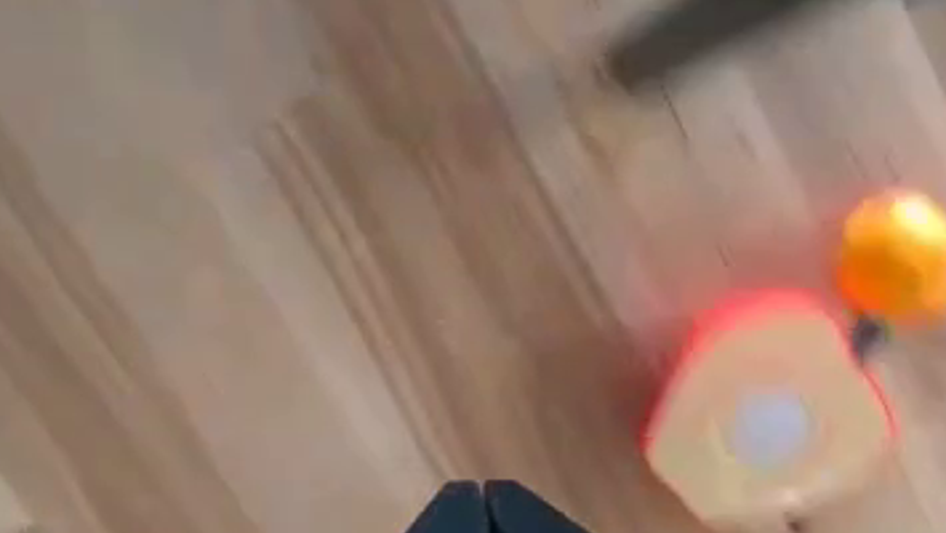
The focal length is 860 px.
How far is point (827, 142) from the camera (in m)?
0.23
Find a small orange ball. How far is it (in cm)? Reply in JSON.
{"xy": [902, 259], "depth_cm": 20.9}
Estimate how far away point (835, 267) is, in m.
0.23
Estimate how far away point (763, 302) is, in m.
0.21
